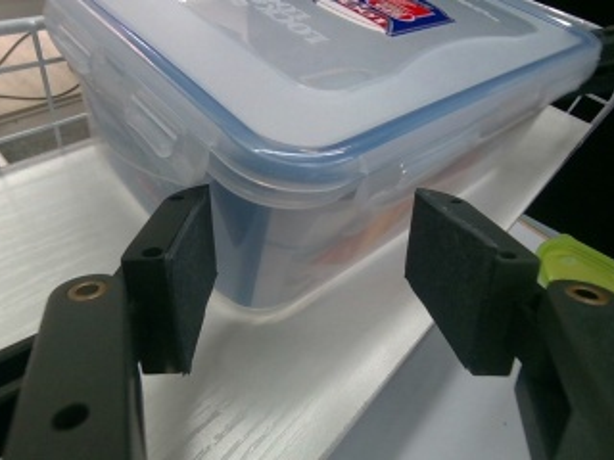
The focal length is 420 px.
Depth of point (334, 372) from the viewer? [centimetres] Just the number. 13.1
Depth of point (150, 278) from the viewer? [centimetres] Just the number. 7.7
Depth of point (154, 275) from the viewer? [centimetres] Just the number. 7.7
Depth of point (568, 313) from the viewer? [centimetres] Just the number. 6.7
Depth of point (482, 439) from the viewer? [centimetres] Just the number. 33.6
